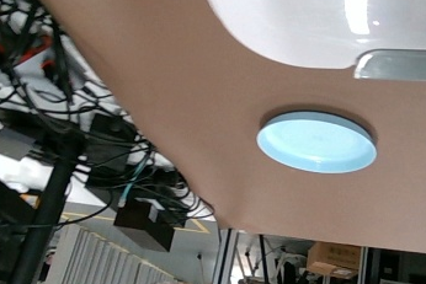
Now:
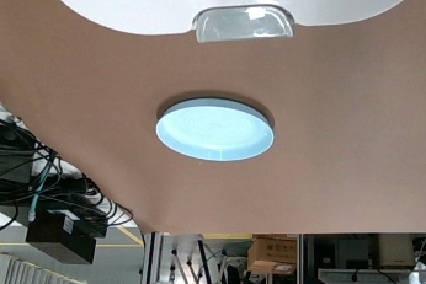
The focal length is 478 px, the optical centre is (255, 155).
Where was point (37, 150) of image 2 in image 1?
[138, 143]
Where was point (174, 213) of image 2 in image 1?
[254, 213]
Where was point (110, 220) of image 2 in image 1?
[191, 213]
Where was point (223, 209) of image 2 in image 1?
[304, 215]
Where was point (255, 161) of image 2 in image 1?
[348, 176]
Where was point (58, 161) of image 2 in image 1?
[154, 154]
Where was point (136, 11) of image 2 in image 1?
[300, 45]
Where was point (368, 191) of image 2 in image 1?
out of view
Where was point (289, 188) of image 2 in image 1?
[377, 204]
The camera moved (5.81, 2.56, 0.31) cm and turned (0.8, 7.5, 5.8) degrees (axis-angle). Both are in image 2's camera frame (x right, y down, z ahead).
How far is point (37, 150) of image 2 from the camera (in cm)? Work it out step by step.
Same point in image 1: (138, 143)
Lens distortion: small
Corrected for the turn = (138, 143) rotated by (-0.8, -7.5, -5.8) degrees = (69, 165)
Disparity in x = 69 - 37 = 32 px
Pixels from centre = 69 - 255 = -186 px
Depth = (focal length * move right - pixels from centre * move ahead) / disparity = (478 * 5.81 - (-186) * 0.31) / 32 = (2777.18 - (-57.66)) / 32 = 2834.84 / 32 = 88.6 cm
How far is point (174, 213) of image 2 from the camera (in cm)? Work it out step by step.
Same point in image 1: (254, 213)
Lens distortion: small
Corrected for the turn = (254, 213) rotated by (-0.8, -7.5, -5.8) degrees = (197, 223)
Disparity in x = 197 - 174 = 23 px
Pixels from centre = 197 - 255 = -58 px
Depth = (focal length * move right - pixels from centre * move ahead) / disparity = (478 * 5.81 - (-58) * 0.31) / 23 = (2777.18 - (-17.98)) / 23 = 2795.16 / 23 = 121.5 cm
